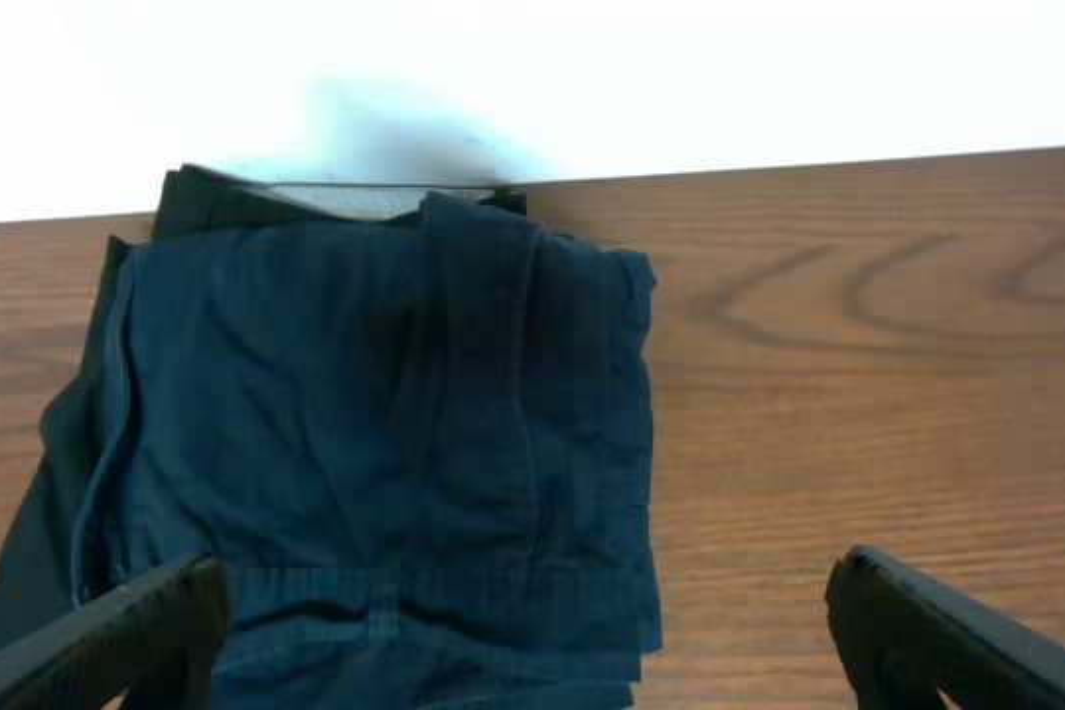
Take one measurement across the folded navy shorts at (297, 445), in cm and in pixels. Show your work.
Physical size ≈ 28.4 cm
Edges: (41, 425), (649, 473)
Size in the image = √((649 - 41)² + (473 - 425)²) = 610 px
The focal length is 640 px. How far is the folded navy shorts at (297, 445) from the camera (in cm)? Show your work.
Depth = focal length · physical size / size in the image = 640 · 28.4 / 610 = 29.8 cm
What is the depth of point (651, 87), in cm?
35.6
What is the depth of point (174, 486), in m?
0.27
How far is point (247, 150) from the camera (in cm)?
36.3
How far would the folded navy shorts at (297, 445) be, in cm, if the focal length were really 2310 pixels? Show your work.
Depth = focal length · physical size / size in the image = 2310 · 28.4 / 610 = 107.5 cm
